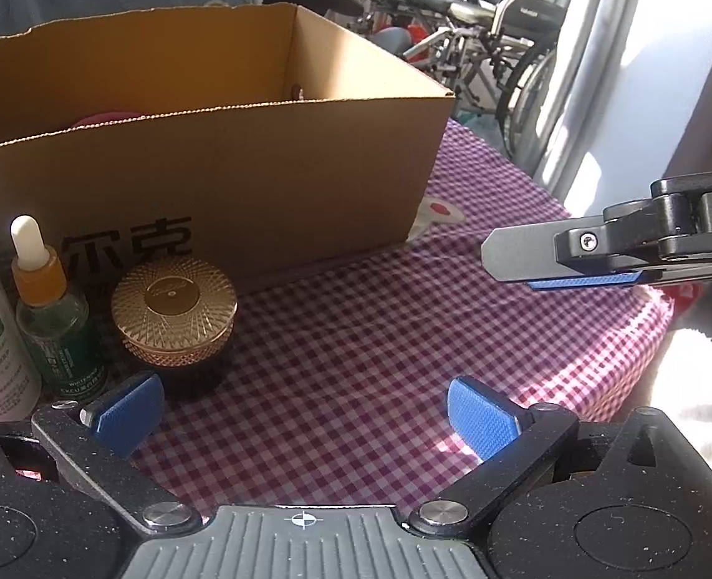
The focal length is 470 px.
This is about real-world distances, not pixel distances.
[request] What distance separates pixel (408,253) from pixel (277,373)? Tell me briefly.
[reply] I get 12.9cm.
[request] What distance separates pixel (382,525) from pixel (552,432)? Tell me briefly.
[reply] I get 4.4cm.
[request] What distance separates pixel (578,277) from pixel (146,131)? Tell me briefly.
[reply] I get 16.4cm.
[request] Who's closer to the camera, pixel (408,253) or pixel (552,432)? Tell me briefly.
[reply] Pixel (552,432) is closest.
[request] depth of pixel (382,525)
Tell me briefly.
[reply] It's roughly 6.3cm from the lens.
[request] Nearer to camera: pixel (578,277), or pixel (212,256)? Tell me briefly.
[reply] The closer one is pixel (578,277).
